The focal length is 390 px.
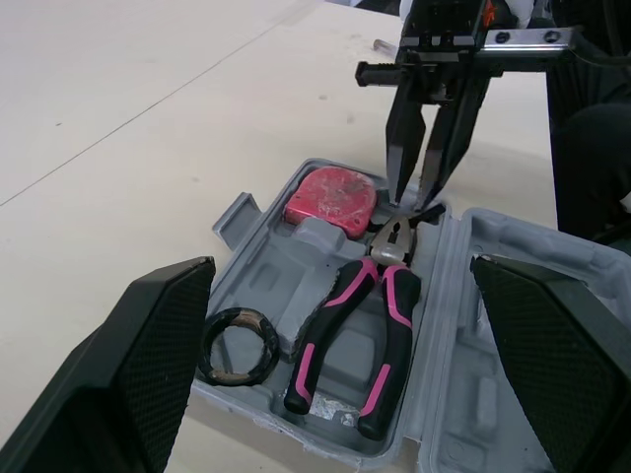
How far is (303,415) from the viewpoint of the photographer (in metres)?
0.183

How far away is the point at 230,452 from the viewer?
181mm

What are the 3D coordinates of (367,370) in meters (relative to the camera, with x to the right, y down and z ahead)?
(0.027, 0.070, 0.206)

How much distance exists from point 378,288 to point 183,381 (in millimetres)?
172

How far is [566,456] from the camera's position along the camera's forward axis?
0.066 meters

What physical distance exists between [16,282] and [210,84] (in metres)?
0.295

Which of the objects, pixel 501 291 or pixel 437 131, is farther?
pixel 437 131

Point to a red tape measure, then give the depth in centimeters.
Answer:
(330,195), 28.4 centimeters

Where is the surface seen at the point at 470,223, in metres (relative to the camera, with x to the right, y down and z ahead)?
(0.111, -0.011, 0.276)

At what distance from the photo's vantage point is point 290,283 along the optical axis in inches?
9.51

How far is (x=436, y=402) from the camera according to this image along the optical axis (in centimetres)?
18.8

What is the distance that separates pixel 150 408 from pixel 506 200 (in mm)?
328

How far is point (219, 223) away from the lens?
23.5 centimetres

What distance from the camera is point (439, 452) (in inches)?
6.84

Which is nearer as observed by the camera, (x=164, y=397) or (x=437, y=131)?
(x=164, y=397)

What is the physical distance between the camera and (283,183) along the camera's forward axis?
1.075 feet

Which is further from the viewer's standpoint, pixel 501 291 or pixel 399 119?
pixel 399 119

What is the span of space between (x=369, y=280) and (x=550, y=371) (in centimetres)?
16.4
